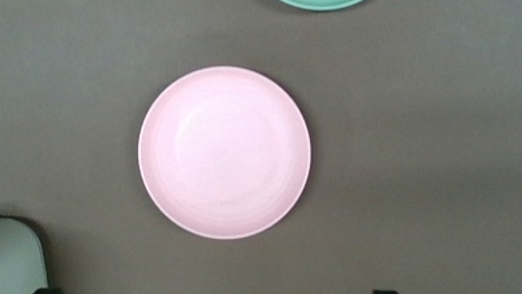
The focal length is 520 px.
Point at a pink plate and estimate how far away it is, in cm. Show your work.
Pixel: (223, 142)
Edge pixels: (138, 152), (309, 152)
Apparent size = 309 - 138 = 171 px
True size ≈ 20.0 cm
Distance = focal length × true size / apparent size = 520 × 20.0 / 171 = 60.8 cm
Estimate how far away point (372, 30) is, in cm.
60.5
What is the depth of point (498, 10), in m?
0.598
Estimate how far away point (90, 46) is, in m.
0.619
